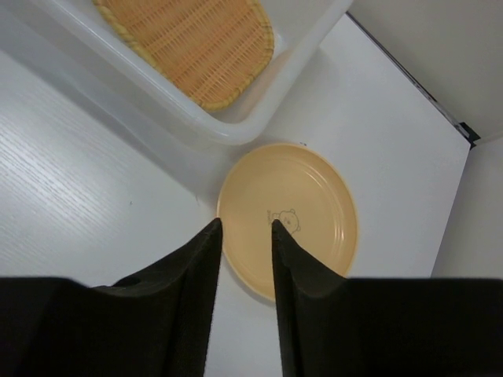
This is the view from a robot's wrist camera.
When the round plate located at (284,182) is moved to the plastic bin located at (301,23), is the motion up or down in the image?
Up
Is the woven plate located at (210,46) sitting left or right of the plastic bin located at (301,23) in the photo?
Left
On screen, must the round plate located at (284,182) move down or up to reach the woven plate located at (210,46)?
Up
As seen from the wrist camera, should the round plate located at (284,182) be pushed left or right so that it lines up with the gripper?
Left
